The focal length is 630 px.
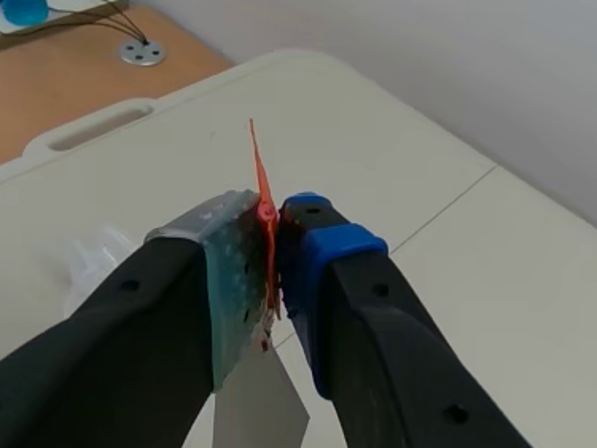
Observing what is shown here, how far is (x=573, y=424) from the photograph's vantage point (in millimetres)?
431

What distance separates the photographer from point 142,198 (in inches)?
20.37

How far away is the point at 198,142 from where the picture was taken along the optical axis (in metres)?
0.57

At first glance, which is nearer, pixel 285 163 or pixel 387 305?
pixel 387 305

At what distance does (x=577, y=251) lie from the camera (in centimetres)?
54.3

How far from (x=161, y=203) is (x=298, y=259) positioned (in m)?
0.42

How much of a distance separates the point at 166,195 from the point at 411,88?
0.41m

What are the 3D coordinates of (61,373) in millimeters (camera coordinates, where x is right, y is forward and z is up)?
(-27, 72, -17)

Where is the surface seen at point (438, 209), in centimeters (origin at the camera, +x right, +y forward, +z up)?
(12.6, 55.5, 1.3)

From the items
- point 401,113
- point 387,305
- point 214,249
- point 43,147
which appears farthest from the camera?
point 401,113

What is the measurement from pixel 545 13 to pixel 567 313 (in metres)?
0.33

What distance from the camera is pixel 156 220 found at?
505 mm

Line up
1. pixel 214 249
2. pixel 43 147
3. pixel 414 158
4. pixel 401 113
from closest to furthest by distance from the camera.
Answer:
pixel 214 249, pixel 43 147, pixel 414 158, pixel 401 113

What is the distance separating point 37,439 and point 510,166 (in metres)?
0.75

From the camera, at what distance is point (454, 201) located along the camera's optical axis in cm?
56.4

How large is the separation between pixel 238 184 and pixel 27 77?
562 millimetres

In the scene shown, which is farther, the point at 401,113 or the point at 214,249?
the point at 401,113

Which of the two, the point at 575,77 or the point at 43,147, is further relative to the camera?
the point at 575,77

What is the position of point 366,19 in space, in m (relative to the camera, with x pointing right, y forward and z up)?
(0.089, 0.799, 0.265)

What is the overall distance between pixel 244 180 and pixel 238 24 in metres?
0.52

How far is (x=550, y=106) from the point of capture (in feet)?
2.22

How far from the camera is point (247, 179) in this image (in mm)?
549

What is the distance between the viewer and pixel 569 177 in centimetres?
70.5
